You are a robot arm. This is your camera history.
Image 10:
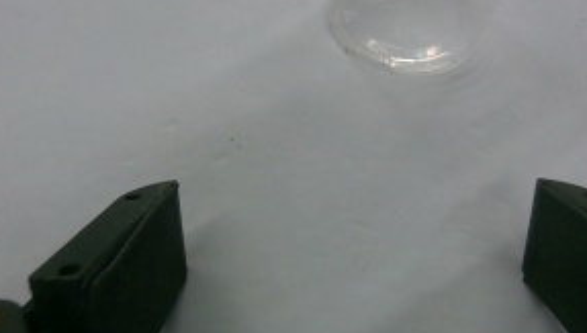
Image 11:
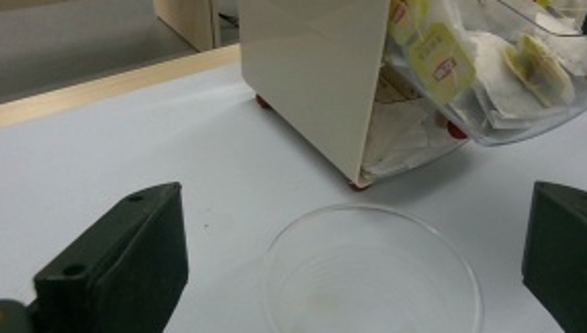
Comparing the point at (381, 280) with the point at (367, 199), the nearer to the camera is the point at (381, 280).
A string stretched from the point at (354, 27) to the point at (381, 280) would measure 133 millimetres.
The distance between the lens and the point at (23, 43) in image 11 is 1878 millimetres.
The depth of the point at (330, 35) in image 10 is 135 millimetres.
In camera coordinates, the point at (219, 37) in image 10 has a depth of 137 millimetres.
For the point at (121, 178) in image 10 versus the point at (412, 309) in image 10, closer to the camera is the point at (412, 309) in image 10.
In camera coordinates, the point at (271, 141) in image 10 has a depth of 117 millimetres.
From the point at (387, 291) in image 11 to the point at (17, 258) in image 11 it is 203 millimetres.
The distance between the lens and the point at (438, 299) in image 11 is 160 millimetres.
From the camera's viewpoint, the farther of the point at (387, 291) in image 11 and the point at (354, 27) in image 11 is the point at (354, 27) in image 11.
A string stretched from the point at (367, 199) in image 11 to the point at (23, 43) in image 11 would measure 2027 millimetres.
